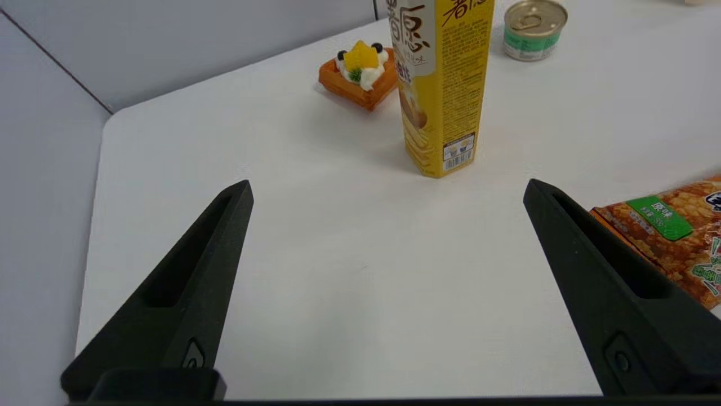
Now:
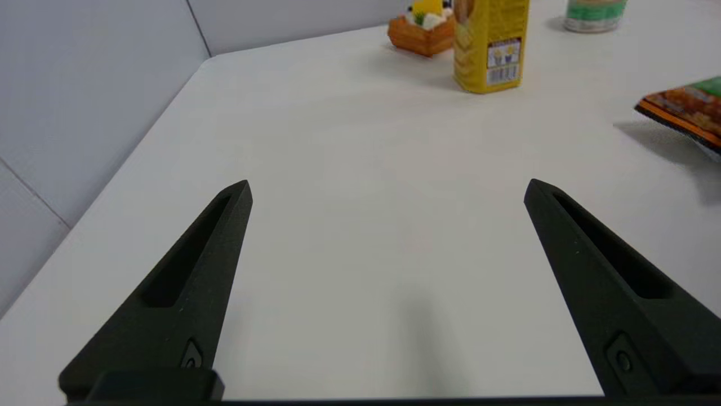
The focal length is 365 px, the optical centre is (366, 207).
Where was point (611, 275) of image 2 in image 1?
on the gripper
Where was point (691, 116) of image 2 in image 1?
[635, 240]
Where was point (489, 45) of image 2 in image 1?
[444, 146]
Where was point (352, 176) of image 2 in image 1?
[340, 323]
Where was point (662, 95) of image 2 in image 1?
[610, 211]
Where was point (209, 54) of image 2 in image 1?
[108, 111]
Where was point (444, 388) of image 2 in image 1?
out of view
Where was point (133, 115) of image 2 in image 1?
[64, 260]
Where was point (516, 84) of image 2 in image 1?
[472, 160]
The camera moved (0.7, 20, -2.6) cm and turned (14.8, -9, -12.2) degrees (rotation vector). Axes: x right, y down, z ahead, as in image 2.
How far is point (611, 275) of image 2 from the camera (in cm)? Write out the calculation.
Same point in image 1: it moves with the camera, so can't triangulate
Depth ≈ 8.0 cm
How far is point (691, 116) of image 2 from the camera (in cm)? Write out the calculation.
Same point in image 1: (635, 240)
Lens distortion: small
Without the rotation = (635, 240) rotated by (-14.8, 9, 12.2) degrees = (739, 432)
Parallax in y = 432 − 116 = 316 px
Pixels from centre = 432 − 207 = 225 px
Depth = (focal length × move down − pixels from centre × move ahead) / parallax = (365 × 20 − 225 × (-2.6)) / 316 = (7300 − (-585)) / 316 = 7885 / 316 = 25.0 cm
